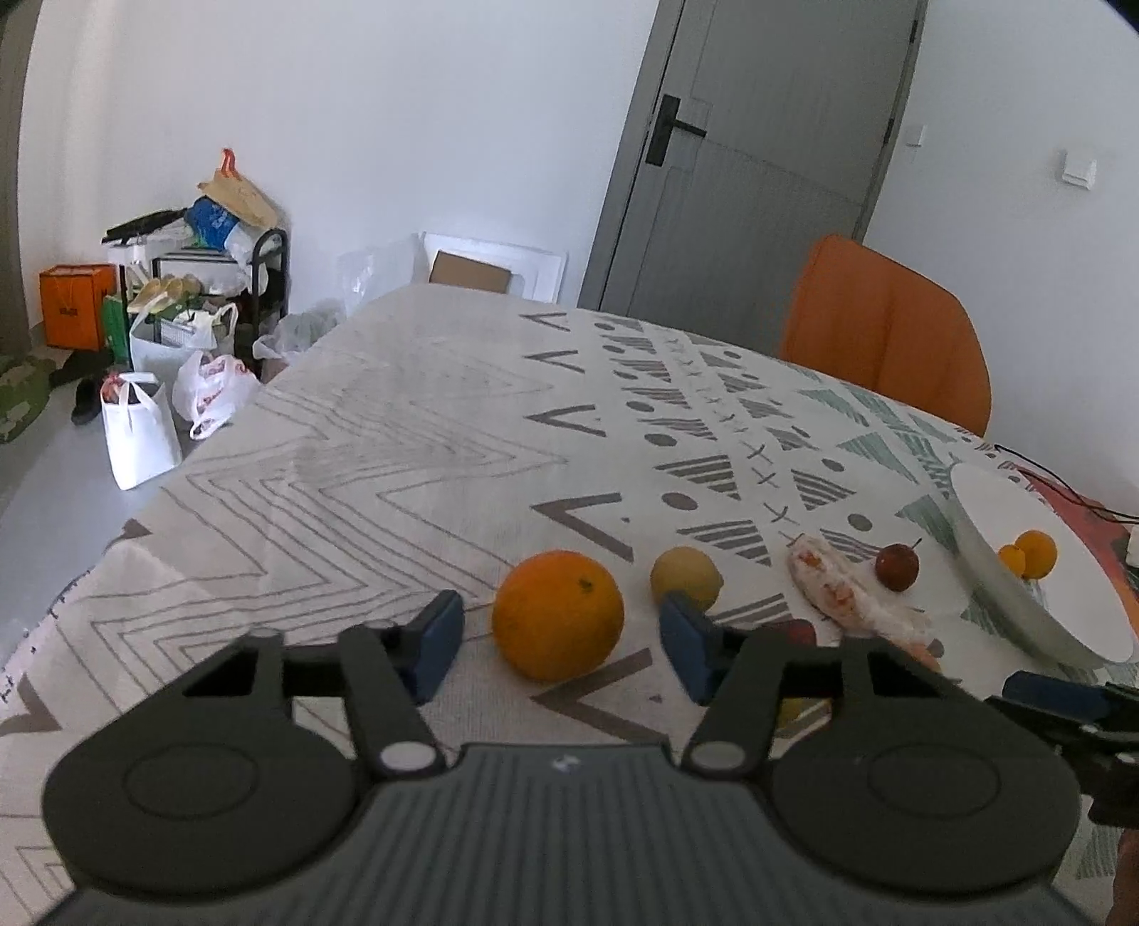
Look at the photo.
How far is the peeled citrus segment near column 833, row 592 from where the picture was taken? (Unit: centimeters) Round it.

21 cm

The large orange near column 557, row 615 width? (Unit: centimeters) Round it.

4 cm

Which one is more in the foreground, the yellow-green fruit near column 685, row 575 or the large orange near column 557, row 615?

The large orange

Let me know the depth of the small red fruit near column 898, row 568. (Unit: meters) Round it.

0.24 m

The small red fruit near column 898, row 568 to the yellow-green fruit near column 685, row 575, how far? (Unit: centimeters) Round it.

14 cm

